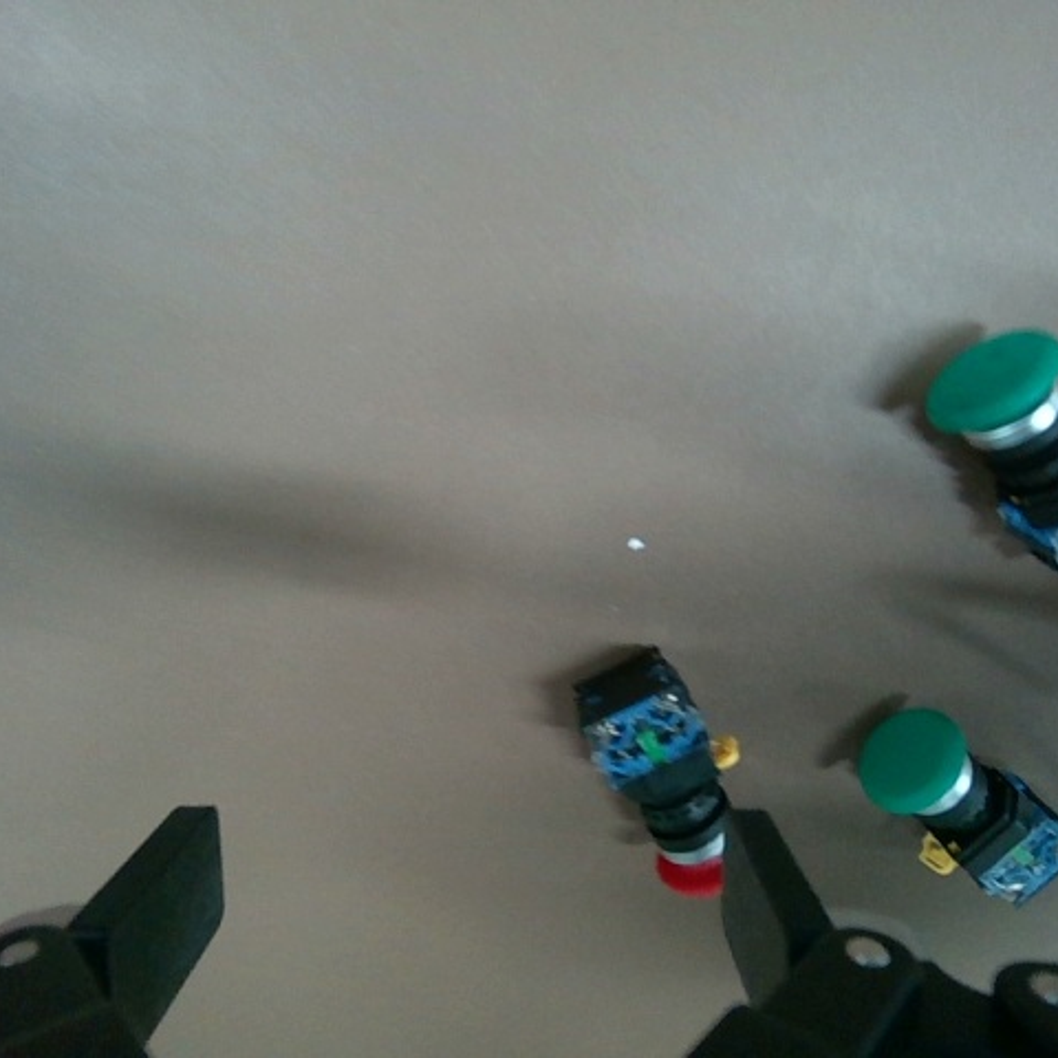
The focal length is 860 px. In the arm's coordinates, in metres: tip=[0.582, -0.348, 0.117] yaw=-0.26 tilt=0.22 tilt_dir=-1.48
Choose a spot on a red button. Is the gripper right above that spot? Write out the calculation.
Red button: at (664, 774)
Where the gripper would land: (466, 618)
Gap right in the image ≈ 0.062 m
Gap up in the image ≈ -0.046 m
Image right, in the arm's axes = (cos(yaw), sin(yaw)) = (cos(-0.26), sin(-0.26)) = (0.966, -0.257)
Image up, in the arm's axes = (-sin(yaw), cos(yaw)) = (0.257, 0.966)
Move = gap right × image right + gap up × image up = 0.062 × (0.966, -0.257) + (-0.046) × (0.257, 0.966) = (0.048, -0.060) m
Goal = tip + move = (0.582, -0.348) + (0.048, -0.060) = (0.630, -0.408) m
Distance to move = √(0.048² + (-0.060)²) = 0.077 m
Lined up (within 0.02 m)? 0.077 ≥ 0.02, so no
